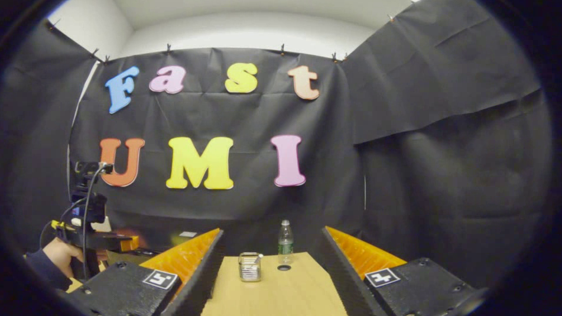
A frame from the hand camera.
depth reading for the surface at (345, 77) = 1.209 m.
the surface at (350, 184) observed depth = 0.985 m.
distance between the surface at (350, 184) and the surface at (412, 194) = 0.374 m.
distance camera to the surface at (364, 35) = 1.674 m.
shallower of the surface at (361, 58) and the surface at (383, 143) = The surface at (383, 143).
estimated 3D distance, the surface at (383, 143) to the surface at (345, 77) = 0.669 m.
